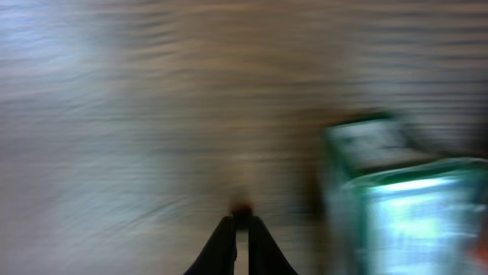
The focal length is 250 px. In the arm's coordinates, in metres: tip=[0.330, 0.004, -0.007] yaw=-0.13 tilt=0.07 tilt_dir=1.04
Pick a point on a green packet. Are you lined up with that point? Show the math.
Green packet: at (404, 192)
Where the gripper would land: (240, 221)
Offset right in the image ≈ 0.053 m
Offset up in the image ≈ 0.022 m
Image right, in the arm's axes = (cos(yaw), sin(yaw)) = (cos(-0.13), sin(-0.13)) = (0.992, -0.130)
Image up, in the arm's axes = (-sin(yaw), cos(yaw)) = (0.130, 0.992)
Move = offset right * image right + offset up * image up = 0.053 * (0.992, -0.130) + 0.022 * (0.130, 0.992) = (0.055, 0.015) m
New position = tip + move = (0.330, 0.004) + (0.055, 0.015) = (0.385, 0.019) m
Length of the move = sqrt(0.055^2 + 0.015^2) = 0.057 m
Lined up (within 0.02 m)? 0.057 >= 0.02, so no
